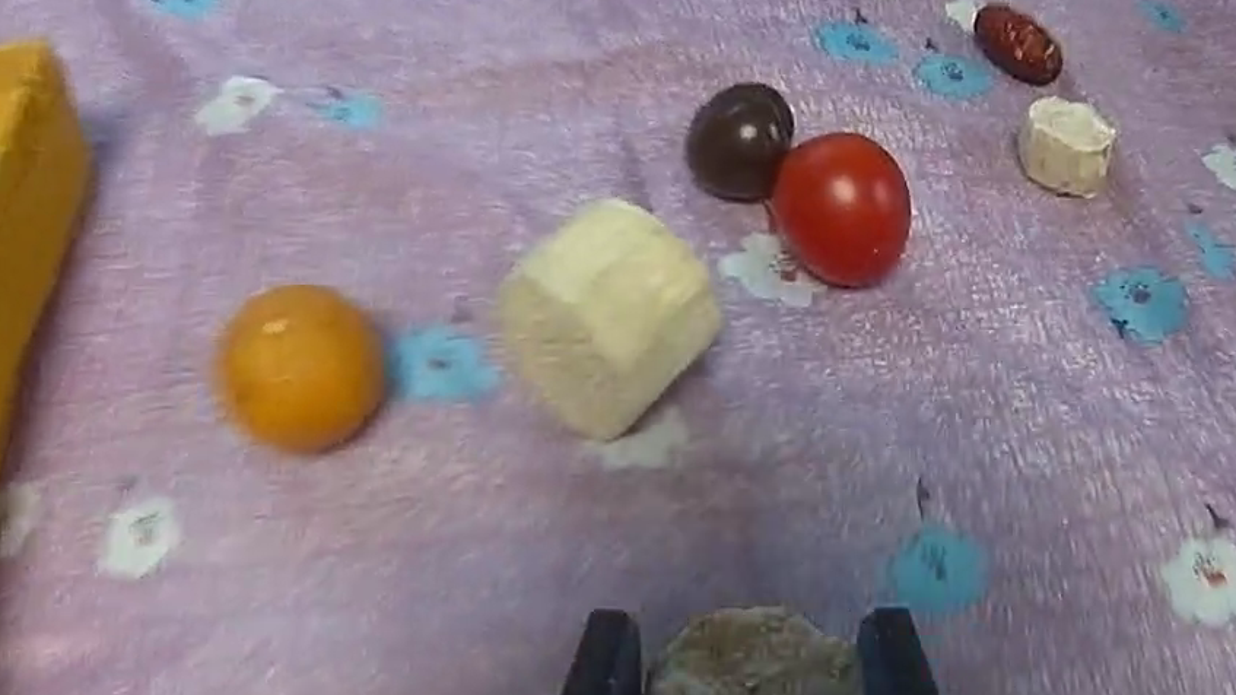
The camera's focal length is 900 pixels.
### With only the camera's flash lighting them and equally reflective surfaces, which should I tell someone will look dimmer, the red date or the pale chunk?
the red date

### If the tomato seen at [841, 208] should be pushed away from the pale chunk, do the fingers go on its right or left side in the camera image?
left

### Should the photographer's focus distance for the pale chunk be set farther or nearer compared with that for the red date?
nearer

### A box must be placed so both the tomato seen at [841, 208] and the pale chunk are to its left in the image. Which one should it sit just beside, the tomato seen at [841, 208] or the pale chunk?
the tomato

